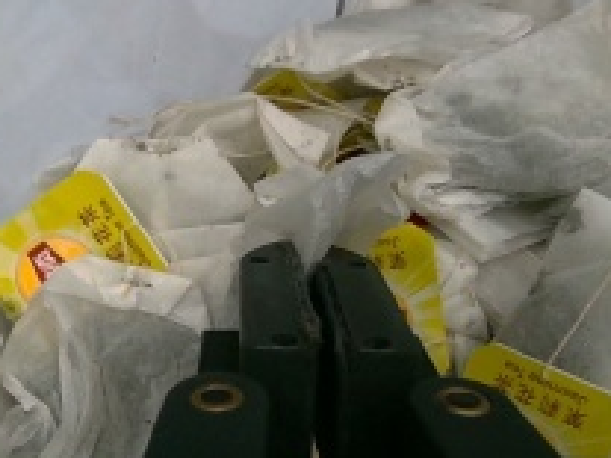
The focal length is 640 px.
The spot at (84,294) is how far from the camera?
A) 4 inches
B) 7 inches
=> A)
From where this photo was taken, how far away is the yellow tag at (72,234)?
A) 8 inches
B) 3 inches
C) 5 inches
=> C)
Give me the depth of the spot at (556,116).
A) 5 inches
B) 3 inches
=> A)
